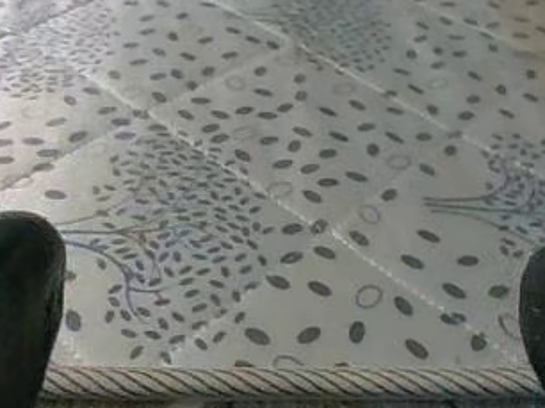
Point (48,342): more than 7 inches from the lens or not? Write 1 for yes and 0 for no.

0

Could you estimate how far point (517,146) is from the camera? Give it in inches. Leave out the unit.

13.1

Give me the direct distance from point (469,369) to point (48,342). Give it in inches. Leave out the unit.

6.8

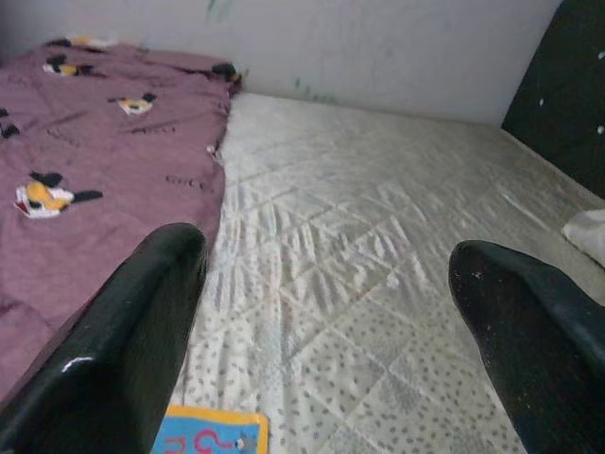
Point (42,312): more than 14 inches from the lens or not? Write 1 for yes and 0 for no.

1

Could you estimate how far point (266,427) is from the camera? Give it in inches. Leave out the unit.

16.2

Give me the direct distance from point (306,216) to point (328,242). Give it in inches. Leave out the unit.

3.5

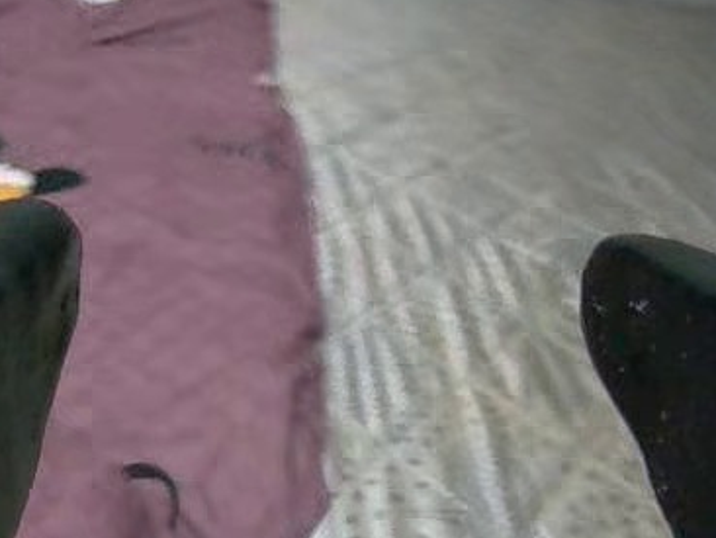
Point (497,319): more than 10 inches from the lens or not? Write 1 for yes and 0 for no.

1

Could you estimate how far point (241,163) is from the camera? Give it in inches. Leave out the unit.

29.4

Give me the direct distance from point (241,163) to point (580,120). Give it in inches. Leave out the unit.

19.7

